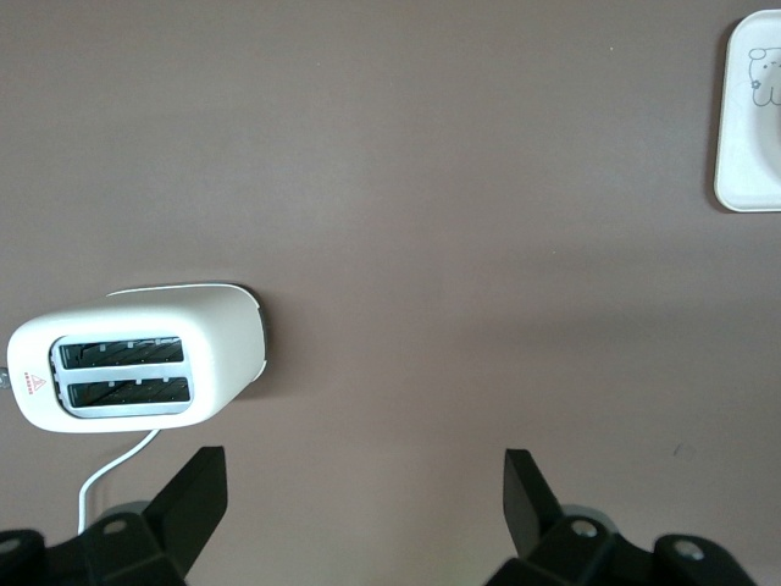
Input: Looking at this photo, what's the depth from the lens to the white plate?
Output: ~55.2 cm
